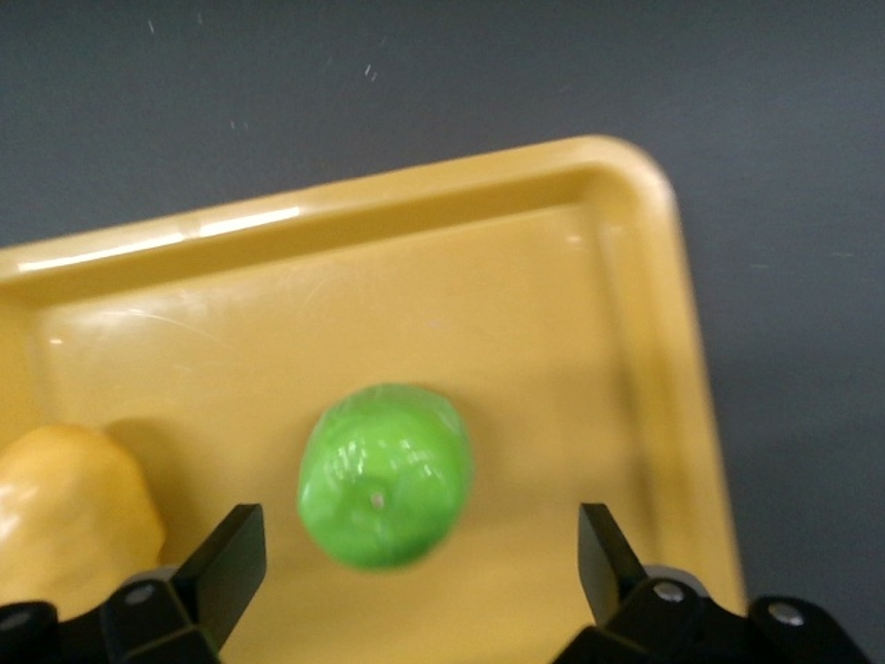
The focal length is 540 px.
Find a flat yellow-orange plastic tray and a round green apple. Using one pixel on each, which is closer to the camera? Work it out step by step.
Flat yellow-orange plastic tray: pixel (651, 346), depth: about 25.0 cm
Round green apple: pixel (386, 476), depth: about 19.8 cm
Comparison: 19.8 < 25.0
Closer: round green apple
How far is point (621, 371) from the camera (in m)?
0.269
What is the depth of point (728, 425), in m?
0.273
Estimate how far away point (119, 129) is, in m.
0.261
